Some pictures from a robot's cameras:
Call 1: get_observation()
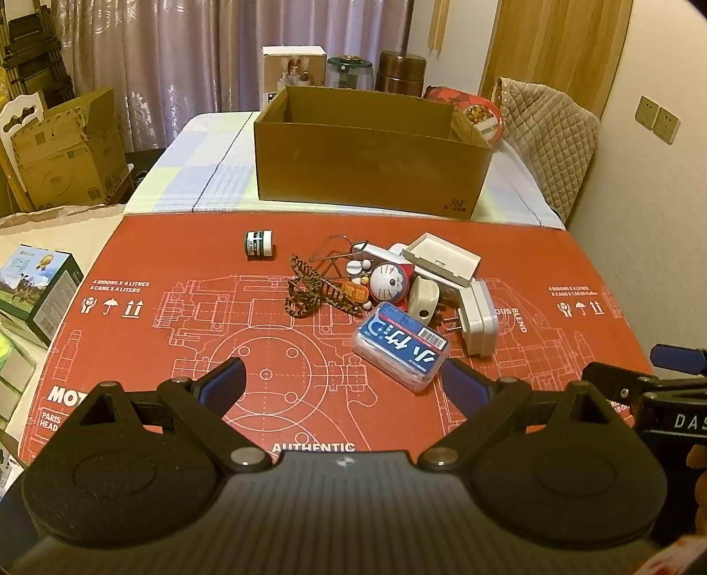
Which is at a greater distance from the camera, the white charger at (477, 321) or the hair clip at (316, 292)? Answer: the hair clip
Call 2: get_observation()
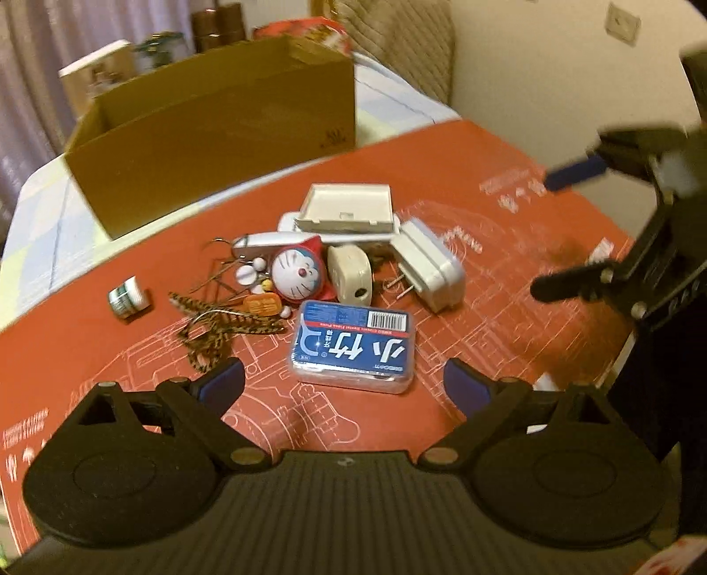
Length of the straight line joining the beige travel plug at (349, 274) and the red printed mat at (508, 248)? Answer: ~7.2 inches
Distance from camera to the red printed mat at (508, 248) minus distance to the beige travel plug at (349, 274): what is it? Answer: ~2.9 inches
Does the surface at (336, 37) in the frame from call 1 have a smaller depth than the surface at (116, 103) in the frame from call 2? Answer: nope
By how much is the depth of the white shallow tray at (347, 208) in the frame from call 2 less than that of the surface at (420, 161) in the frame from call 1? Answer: 4.0 inches
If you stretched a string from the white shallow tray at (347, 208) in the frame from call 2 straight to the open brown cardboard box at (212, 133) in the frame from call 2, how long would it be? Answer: ~6.5 inches
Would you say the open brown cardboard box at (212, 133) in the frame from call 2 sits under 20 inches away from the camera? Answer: yep
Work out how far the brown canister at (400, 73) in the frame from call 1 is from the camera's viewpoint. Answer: ~24.5 inches
